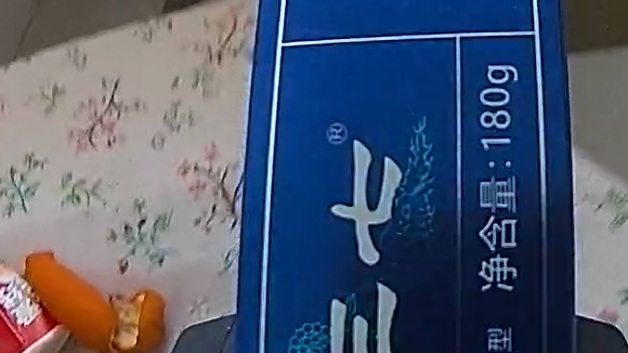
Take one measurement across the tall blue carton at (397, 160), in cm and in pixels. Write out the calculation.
Physical span: about 4.1 cm
Endpoints: (245, 158), (571, 164)
Apparent span = sqrt((571 - 245)^2 + (164 - 158)^2) = 326 px
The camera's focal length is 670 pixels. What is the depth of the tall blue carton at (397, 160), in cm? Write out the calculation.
Distance = focal length * physical span / apparent span = 670 * 4.1 / 326 = 8.4 cm
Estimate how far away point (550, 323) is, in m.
0.073
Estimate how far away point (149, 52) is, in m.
0.420
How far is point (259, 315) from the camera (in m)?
0.078
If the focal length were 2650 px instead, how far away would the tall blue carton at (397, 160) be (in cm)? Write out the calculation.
Distance = focal length * physical span / apparent span = 2650 * 4.1 / 326 = 33.3 cm
